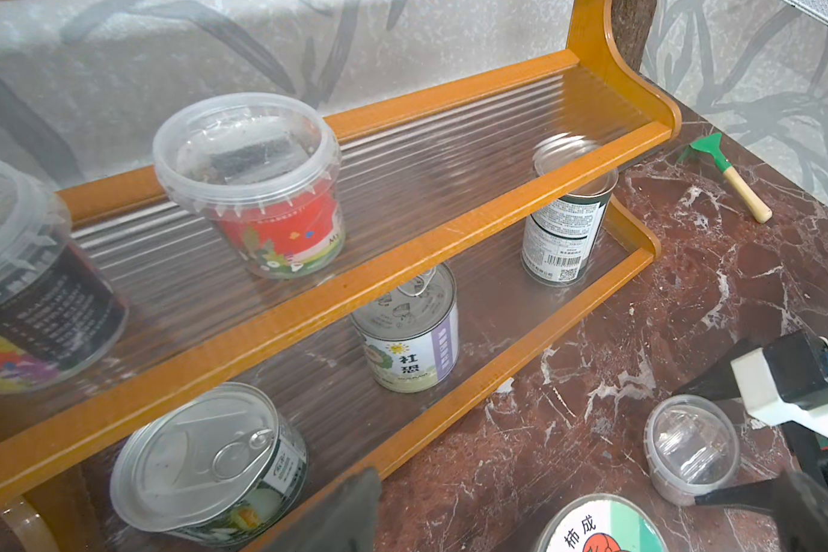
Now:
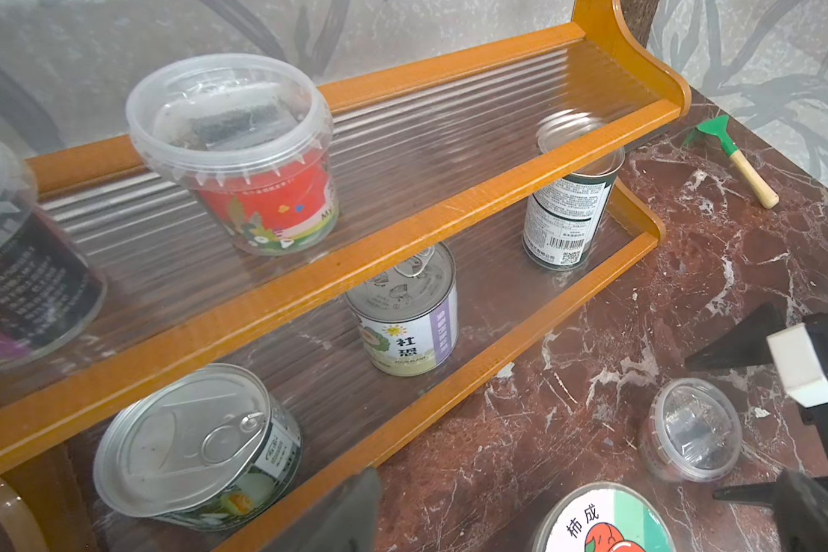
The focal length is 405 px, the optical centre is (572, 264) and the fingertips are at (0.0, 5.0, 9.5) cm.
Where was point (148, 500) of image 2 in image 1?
[161, 515]
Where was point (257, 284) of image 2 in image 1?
[268, 306]
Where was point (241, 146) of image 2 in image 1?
[256, 179]
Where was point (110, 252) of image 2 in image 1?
[131, 278]
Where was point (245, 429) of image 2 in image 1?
[254, 445]
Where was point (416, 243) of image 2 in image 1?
[419, 265]
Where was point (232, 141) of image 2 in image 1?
[248, 175]
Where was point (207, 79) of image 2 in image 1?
[225, 116]
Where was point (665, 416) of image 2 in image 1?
[659, 433]
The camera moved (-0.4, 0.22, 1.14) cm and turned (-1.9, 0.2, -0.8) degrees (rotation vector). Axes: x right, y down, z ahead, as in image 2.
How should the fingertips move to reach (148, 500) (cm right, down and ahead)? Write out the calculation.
Same point in image 1: (161, 515)
Lens distortion: small
With the camera's turn undone = (161, 515) rotated by (1.9, -0.2, 0.8) degrees = (163, 492)
Parallax in x = 163 − 148 = 15 px
Pixels from centre = 163 − 572 = -409 px
Depth = (focal length × move right − pixels from centre × move ahead) / parallax = (405 × (-0.4) − (-409) × 1.14) / 15 = (-162 − (-466.26)) / 15 = 304.26 / 15 = 20.3 cm
Right of the camera ≈ -21.3 cm
Down from the camera ≈ 11.1 cm
Offset = (right, down, depth) − fingertips = (-21.3, 11.1, 20.3) − (0.0, 5.0, 9.5) = (-21.3, 6.1, 10.8) cm
Would the fingertips close on that exact spot? no
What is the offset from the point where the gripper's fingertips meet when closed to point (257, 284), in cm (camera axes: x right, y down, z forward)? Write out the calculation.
Same point in image 1: (268, 306)
Lens distortion: small
With the camera's turn undone = (268, 306) rotated by (1.9, -0.2, 0.8) degrees = (266, 288)
Parallax in x = 266 − 257 = 9 px, too small to triangulate
Depth by eye ≈ 19.6 cm
Right of the camera = (x − centre x) × depth / focal length = (257 − 572) × 19.6 / 405 = -15.2 cm
Down from the camera = (y − centre y) × depth / focal length = (284 − 264) × 19.6 / 405 = 1.0 cm
Offset = (right, down, depth) − fingertips = (-15.2, 1.0, 19.6) − (0.0, 5.0, 9.5) = (-15.2, -4.0, 10.1) cm
Would the fingertips close on that exact spot? no
